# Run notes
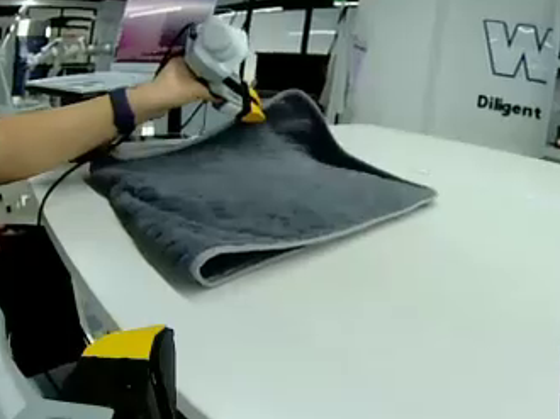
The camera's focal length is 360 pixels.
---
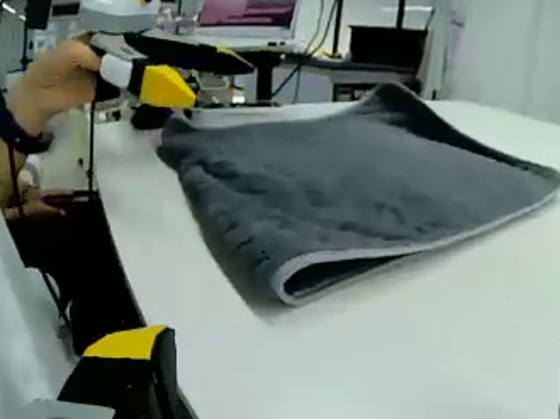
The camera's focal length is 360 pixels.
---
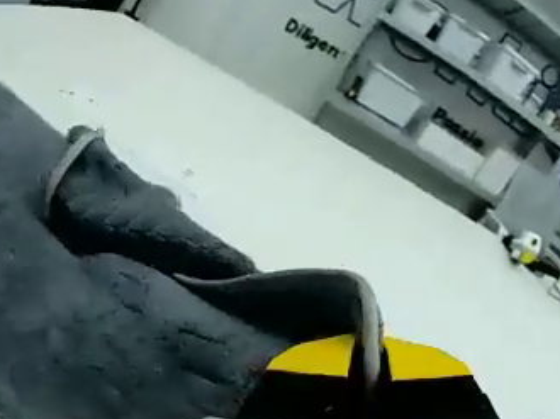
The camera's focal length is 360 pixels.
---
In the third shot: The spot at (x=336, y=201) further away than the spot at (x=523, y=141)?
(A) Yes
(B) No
B
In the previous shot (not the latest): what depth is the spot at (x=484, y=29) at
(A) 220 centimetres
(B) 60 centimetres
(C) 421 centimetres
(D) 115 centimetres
A
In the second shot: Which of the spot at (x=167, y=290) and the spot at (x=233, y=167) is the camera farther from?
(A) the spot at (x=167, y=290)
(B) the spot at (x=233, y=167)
B
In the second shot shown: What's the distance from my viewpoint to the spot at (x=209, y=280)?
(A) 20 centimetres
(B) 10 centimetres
A
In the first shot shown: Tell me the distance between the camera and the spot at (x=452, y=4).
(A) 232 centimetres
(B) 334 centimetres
A
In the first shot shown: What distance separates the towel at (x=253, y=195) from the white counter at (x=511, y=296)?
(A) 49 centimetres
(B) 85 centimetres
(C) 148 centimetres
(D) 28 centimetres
D
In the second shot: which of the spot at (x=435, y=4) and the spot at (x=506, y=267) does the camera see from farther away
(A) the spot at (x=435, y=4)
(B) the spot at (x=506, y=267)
A
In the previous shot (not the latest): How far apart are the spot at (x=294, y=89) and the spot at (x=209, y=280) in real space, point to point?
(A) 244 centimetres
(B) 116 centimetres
A
